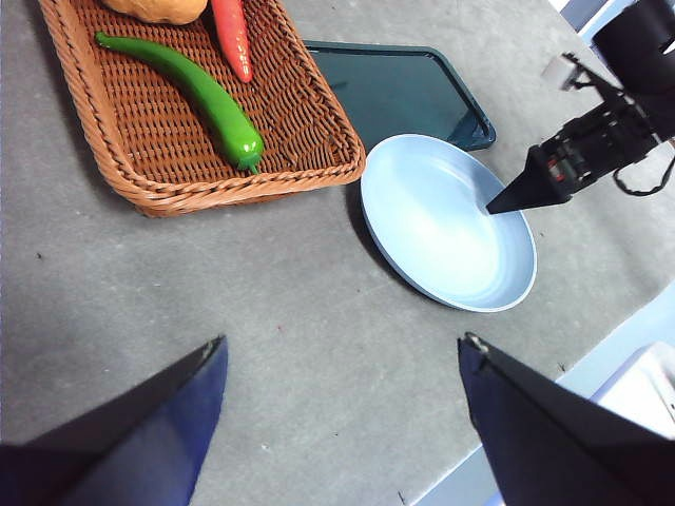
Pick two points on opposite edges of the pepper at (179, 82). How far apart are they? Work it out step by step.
Actual span ≈ 14.2 cm
Edge pixels: (130, 37), (260, 155)
Span in pixels = √((260 − 130)² + (155 − 37)²) = 176 px
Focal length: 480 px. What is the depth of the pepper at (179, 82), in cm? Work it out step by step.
Depth = focal length × actual span ÷ span in pixels = 480 × 14.2 ÷ 176 = 38.7 cm
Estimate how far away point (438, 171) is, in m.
0.51
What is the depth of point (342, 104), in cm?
50.0
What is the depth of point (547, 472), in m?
0.09
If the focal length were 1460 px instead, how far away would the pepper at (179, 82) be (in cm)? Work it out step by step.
Depth = focal length × actual span ÷ span in pixels = 1460 × 14.2 ÷ 176 = 117.8 cm
